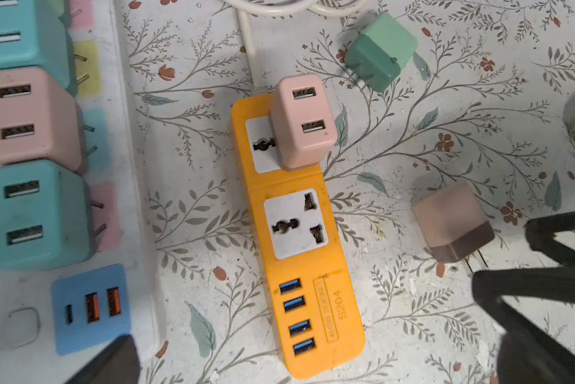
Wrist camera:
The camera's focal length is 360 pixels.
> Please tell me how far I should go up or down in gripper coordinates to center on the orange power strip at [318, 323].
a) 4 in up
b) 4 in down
b
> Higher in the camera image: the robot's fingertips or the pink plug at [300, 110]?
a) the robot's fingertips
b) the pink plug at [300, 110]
b
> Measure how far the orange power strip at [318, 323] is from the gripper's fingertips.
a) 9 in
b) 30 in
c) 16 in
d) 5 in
d
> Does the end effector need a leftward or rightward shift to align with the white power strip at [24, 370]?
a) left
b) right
a
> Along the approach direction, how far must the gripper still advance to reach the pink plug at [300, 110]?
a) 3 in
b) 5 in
b
